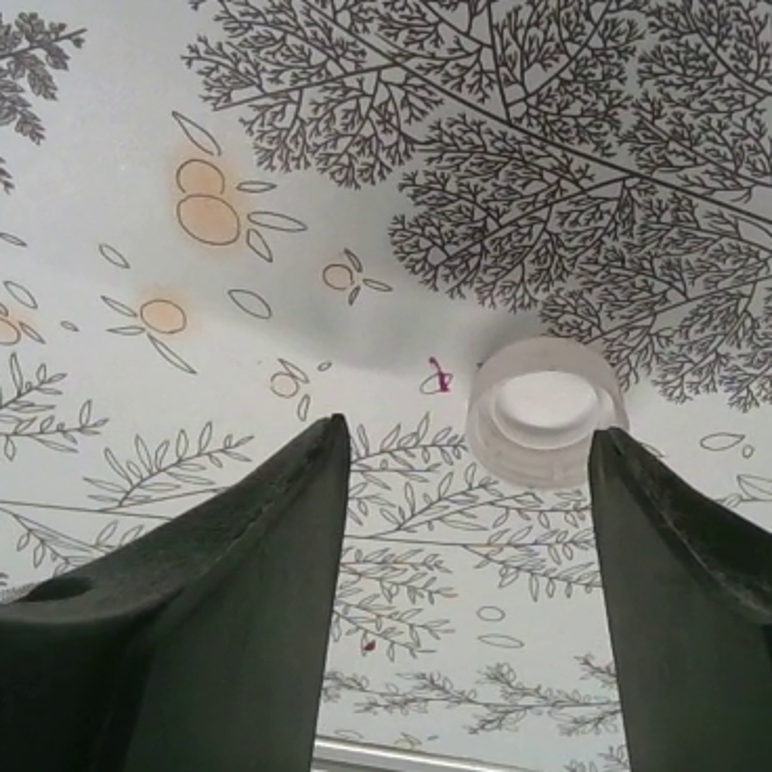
What is the remaining forward travel for the fingers to reach the cap near <544, 405>, in inches? Answer: 0.5 inches.
Determine the left-right offset of the cap near <544, 405> from the fingertips. Answer in inches. Answer: Right by 0.6 inches.
